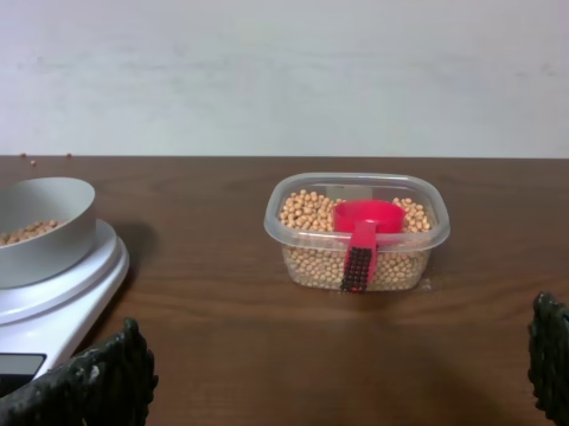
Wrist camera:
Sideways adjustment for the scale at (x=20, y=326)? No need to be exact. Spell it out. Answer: Twenty-three centimetres to the left
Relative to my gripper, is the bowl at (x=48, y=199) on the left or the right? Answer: Left
